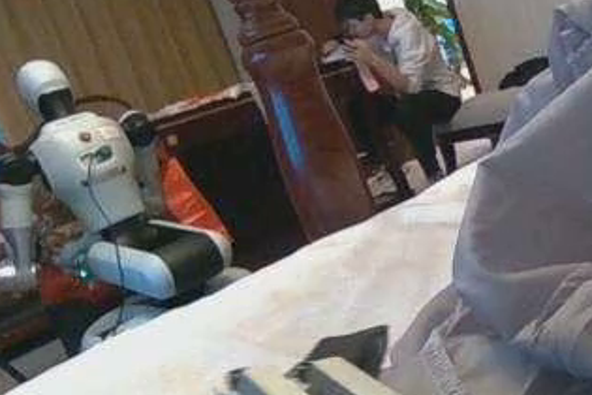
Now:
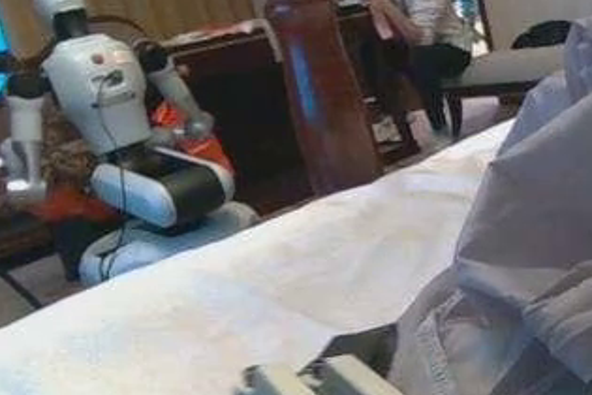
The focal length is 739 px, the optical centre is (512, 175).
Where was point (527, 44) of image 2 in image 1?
[513, 83]
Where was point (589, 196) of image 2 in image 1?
[589, 185]
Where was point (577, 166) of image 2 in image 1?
[573, 153]
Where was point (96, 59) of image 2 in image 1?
[84, 137]
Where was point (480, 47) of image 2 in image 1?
[468, 92]
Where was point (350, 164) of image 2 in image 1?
[342, 209]
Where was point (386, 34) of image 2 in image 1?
[372, 86]
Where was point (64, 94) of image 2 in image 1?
[54, 176]
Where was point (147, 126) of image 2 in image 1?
[139, 200]
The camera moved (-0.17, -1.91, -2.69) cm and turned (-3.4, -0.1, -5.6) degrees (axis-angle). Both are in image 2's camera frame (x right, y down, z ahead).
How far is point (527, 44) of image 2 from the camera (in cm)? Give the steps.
Same point in image 1: (513, 83)
Lens distortion: small
With the camera's turn undone = (513, 83) rotated by (3.4, 0.1, 5.6) degrees = (526, 39)
Parallax in y = 39 - 44 = -5 px, too small to triangulate
Estimated depth: about 437.1 cm
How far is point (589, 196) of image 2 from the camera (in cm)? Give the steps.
Same point in image 1: (589, 185)
Lens distortion: small
With the camera's turn undone = (589, 185) rotated by (3.4, 0.1, 5.6) degrees = (591, 149)
Parallax in y = 149 - 196 = -47 px
Pixels from centre = 149 - 175 = -26 px
Depth = (focal length * move down - pixels from centre * move ahead) / parallax = (739 * (-1.91) - (-26) * (-2.69)) / (-47) = (-1411.49 - 69.94) / (-47) = -1481.43 / (-47) = 31.5 cm
